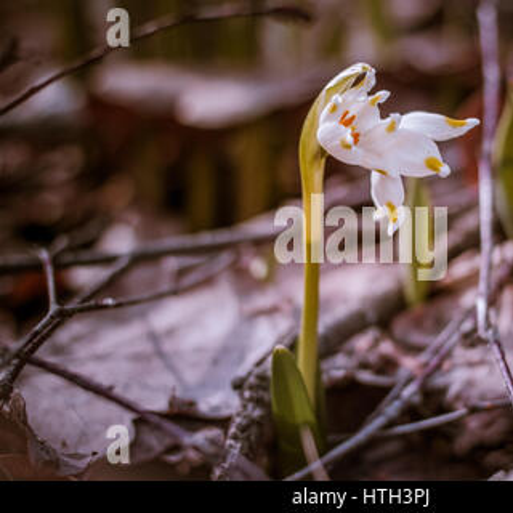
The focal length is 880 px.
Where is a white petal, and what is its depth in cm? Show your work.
Pixel: (399, 151)
Endpoints: (359, 140), (449, 169)
Span in pixels = sqrt((449 - 359)^2 + (169 - 140)^2) = 95 px
Real span ≈ 2.1 cm
Depth = focal length * real span / span in pixels = 880 * 2.1 / 95 = 19.5 cm
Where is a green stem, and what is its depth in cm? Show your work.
Pixel: (311, 281)
Endpoints: (311, 403), (321, 159)
Span in pixels = sqrt((321 - 311)^2 + (403 - 159)^2) = 244 px
Real span ≈ 5.8 cm
Depth = focal length * real span / span in pixels = 880 * 5.8 / 244 = 20.9 cm
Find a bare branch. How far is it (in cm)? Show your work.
Pixel: (399, 401)
Endpoints: (287, 480), (472, 318)
Span in pixels = sqrt((472 - 287)^2 + (480 - 318)^2) = 246 px
Real span ≈ 6.2 cm
Depth = focal length * real span / span in pixels = 880 * 6.2 / 246 = 22.2 cm
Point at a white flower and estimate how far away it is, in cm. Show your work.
Pixel: (385, 143)
Endpoints: (327, 105), (443, 177)
Span in pixels = sqrt((443 - 327)^2 + (177 - 105)^2) = 137 px
Real span ≈ 3.0 cm
Depth = focal length * real span / span in pixels = 880 * 3.0 / 137 = 19.3 cm
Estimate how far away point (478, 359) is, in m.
0.24
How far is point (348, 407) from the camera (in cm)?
23.7
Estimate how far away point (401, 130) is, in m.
0.19
